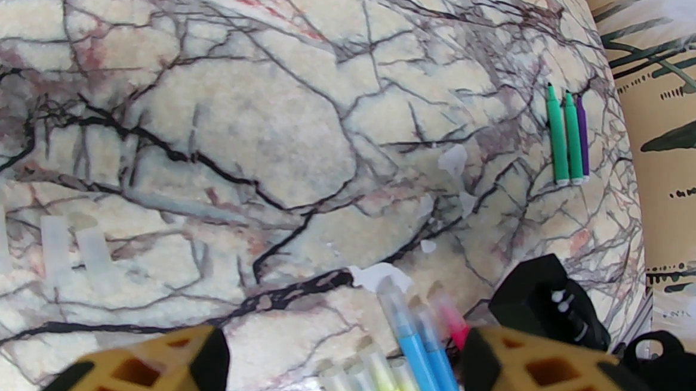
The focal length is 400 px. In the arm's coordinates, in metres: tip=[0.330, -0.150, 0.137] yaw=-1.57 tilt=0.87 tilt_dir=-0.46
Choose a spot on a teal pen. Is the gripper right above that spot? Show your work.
Teal pen: pixel (362, 382)
Spot straight below the gripper: (215, 292)
Error right in the picture ≈ 0.089 m
Error up in the picture ≈ -0.061 m
Picture right, in the arm's axes = (cos(yaw), sin(yaw)) = (cos(-1.57), sin(-1.57)) = (0.001, -1.000)
Picture up, in the arm's axes = (-sin(yaw), cos(yaw)) = (1.000, 0.001)
Move = error right · picture right + error up · picture up = 0.089 · (0.001, -1.000) + (-0.061) · (1.000, 0.001) = (-0.061, -0.089) m
New position = tip + move = (0.330, -0.150) + (-0.061, -0.089) = (0.269, -0.239) m
Distance to move = √((-0.061)² + (-0.089)²) = 0.108 m
Lined up (within 0.02 m)? 0.108 ≥ 0.02, so no
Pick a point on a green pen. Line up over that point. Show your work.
Green pen: pixel (553, 106)
Spot straight below the gripper: (215, 292)
Error right in the picture ≈ 0.351 m
Error up in the picture ≈ 0.180 m
Picture right, in the arm's axes = (cos(yaw), sin(yaw)) = (cos(-1.57), sin(-1.57)) = (0.001, -1.000)
Picture up, in the arm's axes = (-sin(yaw), cos(yaw)) = (1.000, 0.001)
Move = error right · picture right + error up · picture up = 0.351 · (0.001, -1.000) + 0.180 · (1.000, 0.001) = (0.180, -0.351) m
New position = tip + move = (0.330, -0.150) + (0.180, -0.351) = (0.510, -0.501) m
Distance to move = √(0.180² + (-0.351)²) = 0.394 m
Lined up already (within 0.02 m)? 0.394 ≥ 0.02, so no
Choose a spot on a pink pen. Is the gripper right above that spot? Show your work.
Pink pen: pixel (442, 301)
Spot straight below the gripper: (215, 292)
Error right in the picture ≈ 0.167 m
Error up in the picture ≈ -0.013 m
Picture right, in the arm's axes = (cos(yaw), sin(yaw)) = (cos(-1.57), sin(-1.57)) = (0.001, -1.000)
Picture up, in the arm's axes = (-sin(yaw), cos(yaw)) = (1.000, 0.001)
Move = error right · picture right + error up · picture up = 0.167 · (0.001, -1.000) + (-0.013) · (1.000, 0.001) = (-0.013, -0.167) m
New position = tip + move = (0.330, -0.150) + (-0.013, -0.167) = (0.317, -0.317) m
Distance to move = √((-0.013)² + (-0.167)²) = 0.168 m
Lined up (within 0.02 m)? 0.168 ≥ 0.02, so no
